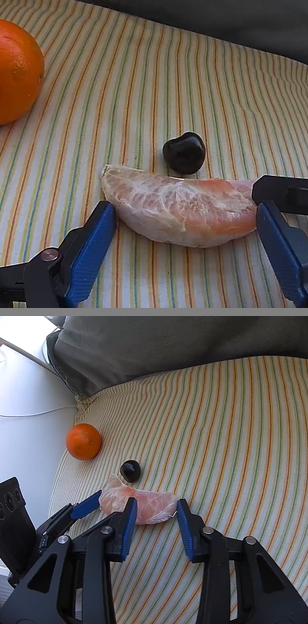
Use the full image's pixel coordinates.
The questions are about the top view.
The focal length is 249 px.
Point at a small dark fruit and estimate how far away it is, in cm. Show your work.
Pixel: (184, 152)
Opposite edges: (166, 164), (205, 146)
Size in pixels = sqrt((205 - 166)^2 + (164 - 146)^2) = 43 px
Actual size ≈ 2.5 cm
Distance = focal length * actual size / size in pixels = 249 * 2.5 / 43 = 14.5 cm
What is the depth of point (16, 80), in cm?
10.5
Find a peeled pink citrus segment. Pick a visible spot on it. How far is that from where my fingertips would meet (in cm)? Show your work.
Where the fingertips would meet: pixel (186, 203), depth ≈ 13.1 cm
Peeled pink citrus segment: pixel (181, 213), depth ≈ 10.8 cm
Ahead = object depth - fingertip depth = 10.8 - 13.1 = -2.3 cm
Right of the fingertips ≈ -0.2 cm
Down from the fingertips ≈ -0.2 cm
Total distance = sqrt(ahead^2 + right^2 + down^2) = sqrt((-2.3)^2 + (-0.2)^2 + (-0.2)^2) = 2.3 cm
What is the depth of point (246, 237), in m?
0.136
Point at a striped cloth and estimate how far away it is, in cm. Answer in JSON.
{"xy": [110, 73], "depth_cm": 17.5}
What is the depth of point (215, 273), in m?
0.117
